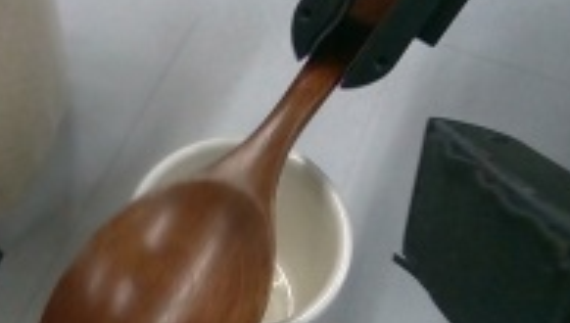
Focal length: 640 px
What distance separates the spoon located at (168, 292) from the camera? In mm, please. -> 112 mm
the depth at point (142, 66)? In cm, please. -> 29.0 cm
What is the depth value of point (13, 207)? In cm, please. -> 24.6 cm
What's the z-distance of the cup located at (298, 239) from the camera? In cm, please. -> 20.1 cm
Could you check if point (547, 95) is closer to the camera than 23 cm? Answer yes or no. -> No
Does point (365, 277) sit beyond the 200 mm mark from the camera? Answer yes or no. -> Yes
